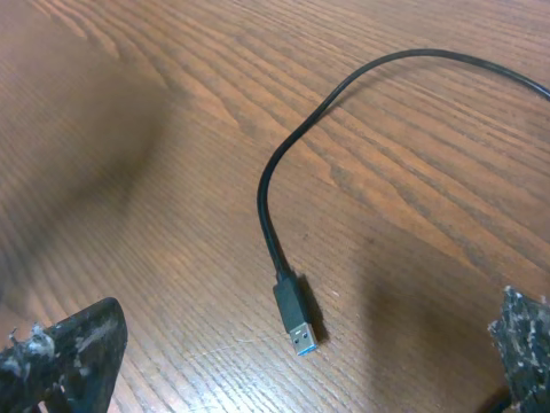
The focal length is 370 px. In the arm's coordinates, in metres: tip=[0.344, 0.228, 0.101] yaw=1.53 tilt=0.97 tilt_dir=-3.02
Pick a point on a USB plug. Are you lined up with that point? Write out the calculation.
USB plug: pixel (288, 291)
Spot straight below the gripper: (351, 378)
Error right in the picture ≈ -0.030 m
Error up in the picture ≈ 0.041 m
Picture right, in the arm's axes = (cos(yaw), sin(yaw)) = (cos(1.53), sin(1.53)) = (0.041, 0.999)
Picture up, in the arm's axes = (-sin(yaw), cos(yaw)) = (-0.999, 0.041)
Move = error right × picture right + error up × picture up = -0.030 × (0.041, 0.999) + 0.041 × (-0.999, 0.041) = (-0.042, -0.028) m
Target = tip + move = (0.344, 0.228) + (-0.042, -0.028) = (0.302, 0.200) m
Distance to move = √((-0.042)² + (-0.028)²) = 0.050 m
Lined up (within 0.02 m)? 0.050 ≥ 0.02, so no
